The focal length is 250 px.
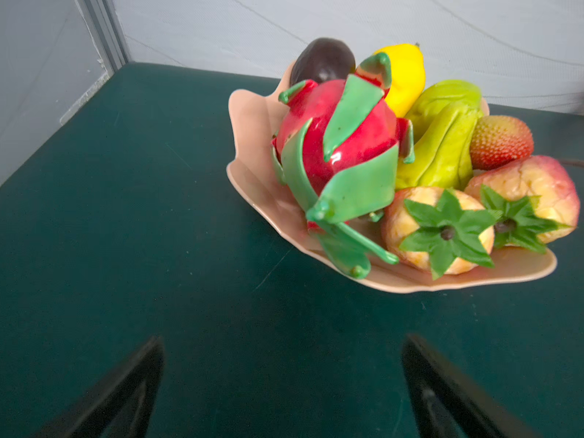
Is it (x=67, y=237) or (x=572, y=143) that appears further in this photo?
(x=572, y=143)

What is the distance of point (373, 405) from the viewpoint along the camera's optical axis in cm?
14.9

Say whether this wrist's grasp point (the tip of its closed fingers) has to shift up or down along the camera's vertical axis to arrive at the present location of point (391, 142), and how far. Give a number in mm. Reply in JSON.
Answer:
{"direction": "up", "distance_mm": 89}

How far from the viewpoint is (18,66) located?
0.255 metres

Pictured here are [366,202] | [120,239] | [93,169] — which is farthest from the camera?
[93,169]

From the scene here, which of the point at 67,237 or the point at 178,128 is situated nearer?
the point at 67,237

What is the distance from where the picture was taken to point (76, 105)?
329 millimetres

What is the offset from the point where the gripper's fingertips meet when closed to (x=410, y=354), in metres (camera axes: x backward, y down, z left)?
(0.002, -0.002, -0.047)

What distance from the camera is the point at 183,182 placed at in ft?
0.765

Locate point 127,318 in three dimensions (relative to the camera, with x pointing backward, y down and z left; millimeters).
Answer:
(-161, 62, 110)

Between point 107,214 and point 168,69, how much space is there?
0.265 m

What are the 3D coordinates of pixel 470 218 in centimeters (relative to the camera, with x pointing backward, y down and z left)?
(-12.7, -0.1, -9.0)

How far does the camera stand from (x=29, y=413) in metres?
0.130

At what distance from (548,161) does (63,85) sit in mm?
491

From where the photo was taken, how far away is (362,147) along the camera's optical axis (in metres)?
0.128

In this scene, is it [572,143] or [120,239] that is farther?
[572,143]

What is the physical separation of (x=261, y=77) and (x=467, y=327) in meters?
0.380

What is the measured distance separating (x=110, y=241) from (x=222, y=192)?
0.318 ft

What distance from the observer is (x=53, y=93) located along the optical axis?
29.3 cm

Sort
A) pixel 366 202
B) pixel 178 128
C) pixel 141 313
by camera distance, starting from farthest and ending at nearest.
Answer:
pixel 178 128 > pixel 141 313 > pixel 366 202

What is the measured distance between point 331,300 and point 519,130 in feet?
0.540

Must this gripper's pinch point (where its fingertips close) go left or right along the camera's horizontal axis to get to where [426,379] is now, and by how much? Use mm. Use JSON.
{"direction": "right", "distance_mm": 47}

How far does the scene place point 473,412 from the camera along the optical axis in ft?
0.217

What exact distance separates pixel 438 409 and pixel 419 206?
0.281ft

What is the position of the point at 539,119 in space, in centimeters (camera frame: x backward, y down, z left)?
(-36.7, -13.6, -36.0)

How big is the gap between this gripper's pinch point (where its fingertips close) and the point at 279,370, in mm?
70

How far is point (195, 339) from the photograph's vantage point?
0.520ft
